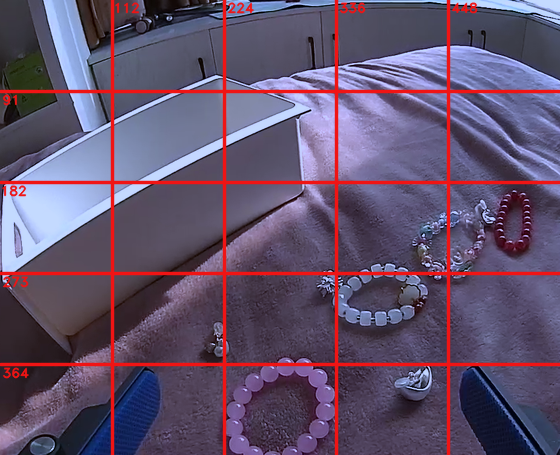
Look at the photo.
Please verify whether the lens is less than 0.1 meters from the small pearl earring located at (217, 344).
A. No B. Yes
A
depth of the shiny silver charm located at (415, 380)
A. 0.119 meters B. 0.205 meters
B
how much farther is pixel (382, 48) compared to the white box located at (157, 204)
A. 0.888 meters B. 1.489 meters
A
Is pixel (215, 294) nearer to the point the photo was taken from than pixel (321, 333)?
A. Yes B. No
B
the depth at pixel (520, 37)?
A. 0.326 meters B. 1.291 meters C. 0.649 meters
B
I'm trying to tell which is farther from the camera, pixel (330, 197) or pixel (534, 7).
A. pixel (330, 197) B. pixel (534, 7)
B
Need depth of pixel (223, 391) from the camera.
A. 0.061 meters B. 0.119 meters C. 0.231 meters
C
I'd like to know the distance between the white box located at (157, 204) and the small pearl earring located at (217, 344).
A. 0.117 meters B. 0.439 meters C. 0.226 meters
A
